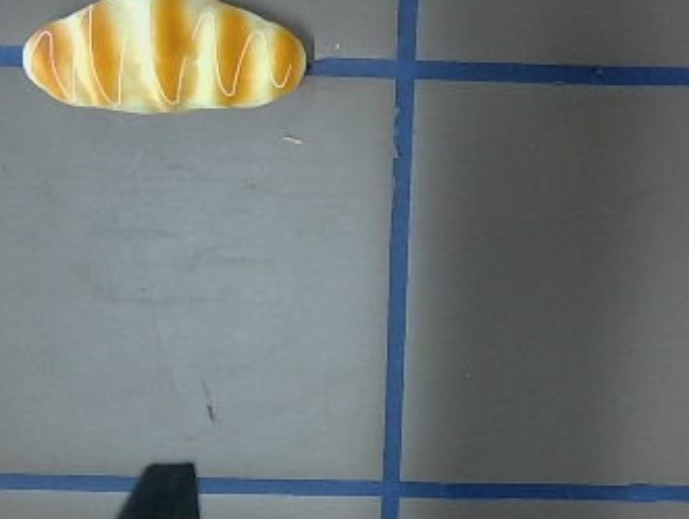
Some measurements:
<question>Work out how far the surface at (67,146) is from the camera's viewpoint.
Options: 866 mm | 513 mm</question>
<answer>513 mm</answer>
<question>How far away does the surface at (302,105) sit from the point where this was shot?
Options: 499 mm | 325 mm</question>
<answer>499 mm</answer>
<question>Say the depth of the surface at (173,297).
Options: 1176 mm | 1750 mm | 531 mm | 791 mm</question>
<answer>531 mm</answer>
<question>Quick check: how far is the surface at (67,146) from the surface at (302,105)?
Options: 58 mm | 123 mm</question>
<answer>123 mm</answer>
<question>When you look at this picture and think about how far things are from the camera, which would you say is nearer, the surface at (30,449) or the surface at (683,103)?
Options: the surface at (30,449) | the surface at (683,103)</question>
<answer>the surface at (683,103)</answer>
